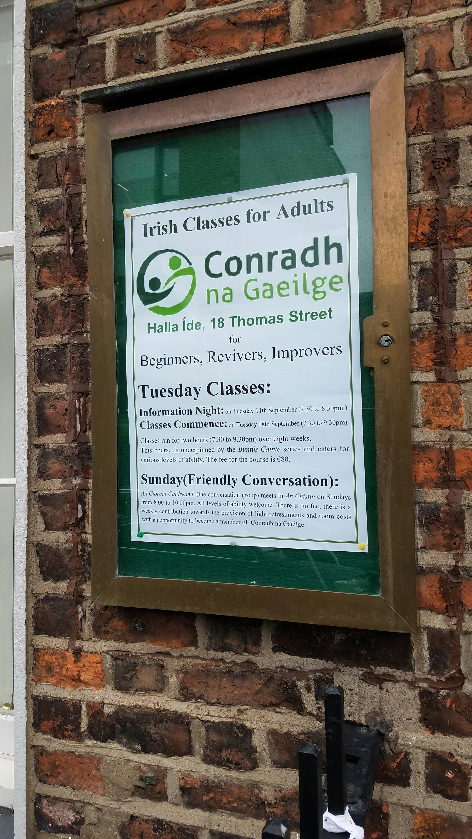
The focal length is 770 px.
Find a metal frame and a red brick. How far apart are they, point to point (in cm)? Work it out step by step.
Metal frame: pixel (387, 373), depth ≈ 121.3 cm
Red brick: pixel (344, 645), depth ≈ 126.1 cm
Gap across the image ≈ 44.5 cm
Depth gap = 126.1 - 121.3 = 4.8 cm
Total distance = sqrt(gap across the image^2 + depth gap^2) = sqrt(44.5^2 + 4.8^2) = 44.8 cm
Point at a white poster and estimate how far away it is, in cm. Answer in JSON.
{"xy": [245, 369], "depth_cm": 129.2}
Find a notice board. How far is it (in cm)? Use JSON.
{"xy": [247, 354], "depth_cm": 129.0}
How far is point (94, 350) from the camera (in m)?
1.393
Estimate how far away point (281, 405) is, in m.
1.266
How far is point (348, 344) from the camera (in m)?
1.232
